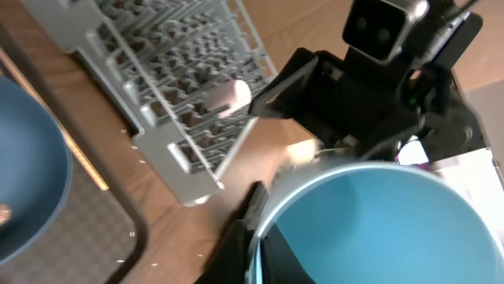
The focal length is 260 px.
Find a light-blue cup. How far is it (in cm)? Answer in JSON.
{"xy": [379, 227], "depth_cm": 10.5}
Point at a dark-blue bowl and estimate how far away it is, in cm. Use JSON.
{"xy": [35, 158], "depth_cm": 29.2}
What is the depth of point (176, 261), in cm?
43.2
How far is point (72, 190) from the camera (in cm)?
32.8
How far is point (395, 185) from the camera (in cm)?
9.3
